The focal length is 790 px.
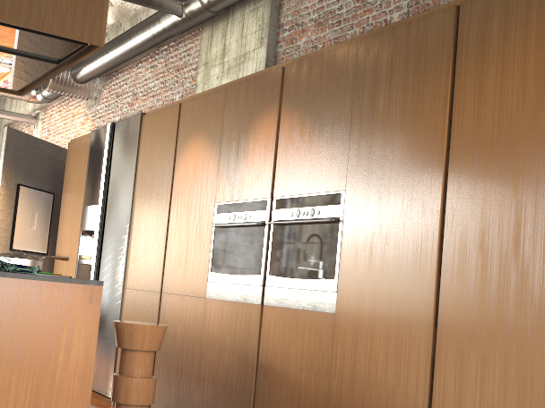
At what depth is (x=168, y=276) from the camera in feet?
23.7

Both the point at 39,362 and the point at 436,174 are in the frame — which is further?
the point at 436,174

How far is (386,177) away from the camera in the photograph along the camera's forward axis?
4.84 m

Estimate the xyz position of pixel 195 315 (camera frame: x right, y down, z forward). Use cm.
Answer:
(-65, 94, 666)

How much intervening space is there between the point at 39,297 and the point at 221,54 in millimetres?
5238

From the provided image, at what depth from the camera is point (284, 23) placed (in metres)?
7.87

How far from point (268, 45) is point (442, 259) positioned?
4116 millimetres

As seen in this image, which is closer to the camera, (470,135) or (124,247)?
(470,135)

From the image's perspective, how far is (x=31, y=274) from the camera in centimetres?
424

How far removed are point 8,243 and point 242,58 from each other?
4316 millimetres

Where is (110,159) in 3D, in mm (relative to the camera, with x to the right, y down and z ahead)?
(-1813, -497, 8833)

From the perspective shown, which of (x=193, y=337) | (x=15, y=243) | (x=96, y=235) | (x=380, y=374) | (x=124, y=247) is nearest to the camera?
(x=380, y=374)

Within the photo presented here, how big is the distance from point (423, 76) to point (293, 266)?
5.35ft

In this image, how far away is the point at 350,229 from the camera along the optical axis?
507cm

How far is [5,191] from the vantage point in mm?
10249

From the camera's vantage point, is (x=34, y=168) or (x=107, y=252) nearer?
(x=107, y=252)

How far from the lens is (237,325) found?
6071mm

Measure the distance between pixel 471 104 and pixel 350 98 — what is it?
1093mm

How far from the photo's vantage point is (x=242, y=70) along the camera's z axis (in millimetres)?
8238

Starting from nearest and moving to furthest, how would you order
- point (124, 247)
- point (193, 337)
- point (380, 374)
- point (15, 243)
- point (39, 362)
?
1. point (39, 362)
2. point (380, 374)
3. point (193, 337)
4. point (124, 247)
5. point (15, 243)

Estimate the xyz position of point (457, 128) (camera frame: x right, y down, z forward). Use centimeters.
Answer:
(101, -41, 440)

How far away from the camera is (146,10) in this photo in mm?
10755

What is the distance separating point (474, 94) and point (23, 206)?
25.3 feet
